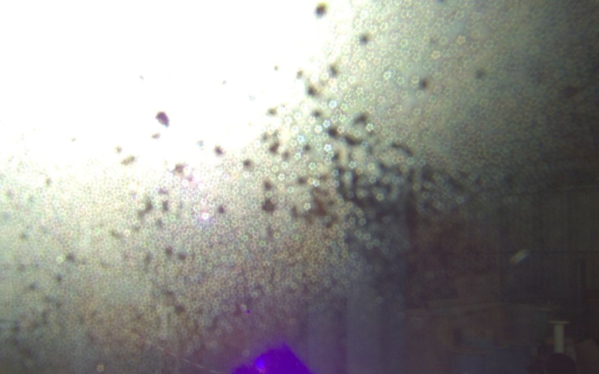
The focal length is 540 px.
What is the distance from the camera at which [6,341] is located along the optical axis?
566 cm

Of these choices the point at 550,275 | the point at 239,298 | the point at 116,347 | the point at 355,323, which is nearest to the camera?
the point at 355,323

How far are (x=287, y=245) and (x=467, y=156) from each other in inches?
209

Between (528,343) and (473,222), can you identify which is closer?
(528,343)

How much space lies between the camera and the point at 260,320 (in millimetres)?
8023

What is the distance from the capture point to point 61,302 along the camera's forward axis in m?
6.73

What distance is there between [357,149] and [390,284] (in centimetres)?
984

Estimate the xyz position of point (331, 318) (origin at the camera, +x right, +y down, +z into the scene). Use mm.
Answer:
(295, 1171, 5012)

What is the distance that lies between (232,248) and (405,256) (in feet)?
22.2

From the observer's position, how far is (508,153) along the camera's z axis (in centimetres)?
1475

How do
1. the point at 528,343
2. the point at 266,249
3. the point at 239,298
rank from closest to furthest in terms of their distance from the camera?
the point at 239,298 → the point at 528,343 → the point at 266,249

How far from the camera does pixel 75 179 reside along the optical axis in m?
7.12

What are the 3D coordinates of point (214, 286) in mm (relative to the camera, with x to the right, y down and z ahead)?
(-1162, 1315, 7296)

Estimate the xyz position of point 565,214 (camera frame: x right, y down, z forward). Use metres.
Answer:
(7.66, 0.84, 17.13)

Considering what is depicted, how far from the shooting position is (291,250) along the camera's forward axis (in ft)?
44.5

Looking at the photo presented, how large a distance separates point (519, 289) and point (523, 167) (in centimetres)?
387

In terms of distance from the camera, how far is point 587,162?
15.1 metres

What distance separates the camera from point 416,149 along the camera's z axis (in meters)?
14.7

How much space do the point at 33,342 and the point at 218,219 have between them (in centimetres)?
562

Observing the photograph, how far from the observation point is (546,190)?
1746 cm

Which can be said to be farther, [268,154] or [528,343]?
[268,154]

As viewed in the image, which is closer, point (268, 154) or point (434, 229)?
point (268, 154)

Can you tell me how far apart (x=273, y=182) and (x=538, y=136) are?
8013 millimetres
